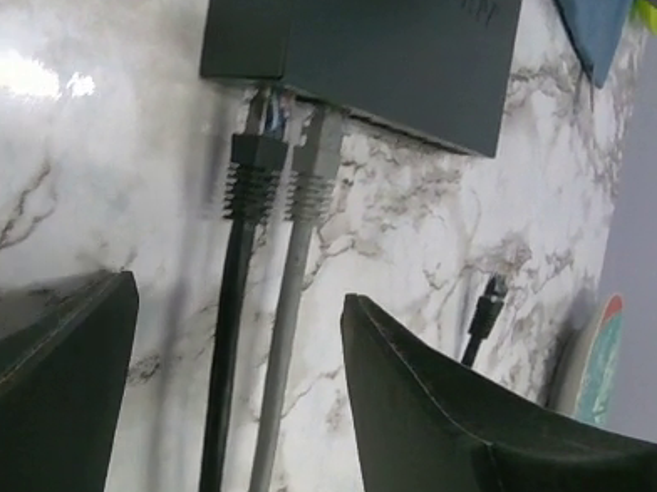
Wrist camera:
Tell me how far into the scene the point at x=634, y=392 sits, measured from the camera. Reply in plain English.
Somewhere near 74.6cm.

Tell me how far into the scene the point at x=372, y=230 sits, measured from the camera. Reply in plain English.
Somewhere near 25.4cm.

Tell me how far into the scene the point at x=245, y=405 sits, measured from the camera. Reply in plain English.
Somewhere near 20.2cm.

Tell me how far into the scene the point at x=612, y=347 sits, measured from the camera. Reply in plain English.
Somewhere near 72.2cm.

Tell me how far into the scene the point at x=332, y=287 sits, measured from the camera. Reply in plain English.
Somewhere near 23.5cm.

